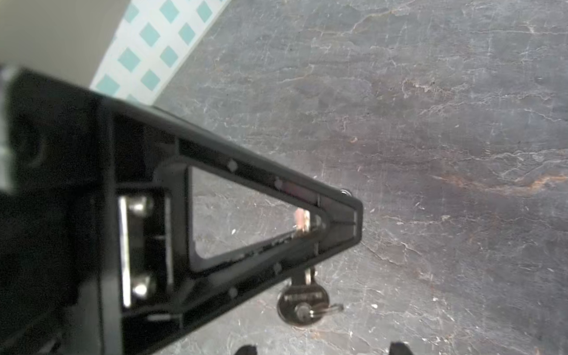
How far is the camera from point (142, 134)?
8.5 cm

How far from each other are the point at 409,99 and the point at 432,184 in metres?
0.114

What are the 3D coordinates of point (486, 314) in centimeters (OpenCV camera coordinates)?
(18.2, 11.5, 24.0)

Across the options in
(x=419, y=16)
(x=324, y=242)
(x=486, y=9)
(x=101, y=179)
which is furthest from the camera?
(x=419, y=16)

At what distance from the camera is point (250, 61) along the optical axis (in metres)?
0.526

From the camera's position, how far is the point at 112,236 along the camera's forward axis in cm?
8.0

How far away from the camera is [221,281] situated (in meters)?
0.099

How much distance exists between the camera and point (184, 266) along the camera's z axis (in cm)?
10.1

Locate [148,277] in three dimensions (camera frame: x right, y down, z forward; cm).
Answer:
(-3.8, 2.7, 8.9)

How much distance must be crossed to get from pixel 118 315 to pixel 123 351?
10mm

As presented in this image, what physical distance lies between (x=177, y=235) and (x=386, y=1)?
484 millimetres

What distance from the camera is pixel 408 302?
0.892 ft

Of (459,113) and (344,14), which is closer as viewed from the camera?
(459,113)

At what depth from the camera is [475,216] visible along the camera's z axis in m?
0.277

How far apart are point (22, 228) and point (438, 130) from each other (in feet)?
1.177

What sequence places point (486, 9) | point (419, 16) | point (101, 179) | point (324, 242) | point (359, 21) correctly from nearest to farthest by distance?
point (101, 179), point (324, 242), point (486, 9), point (419, 16), point (359, 21)

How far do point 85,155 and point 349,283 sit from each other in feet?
0.914

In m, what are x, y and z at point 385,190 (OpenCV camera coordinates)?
(0.117, 0.014, 0.330)

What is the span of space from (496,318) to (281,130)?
32.7 cm

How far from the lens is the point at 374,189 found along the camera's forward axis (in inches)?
13.24

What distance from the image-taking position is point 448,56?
14.45 inches

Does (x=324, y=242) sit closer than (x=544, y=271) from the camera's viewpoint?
Yes

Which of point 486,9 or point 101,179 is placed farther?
point 486,9
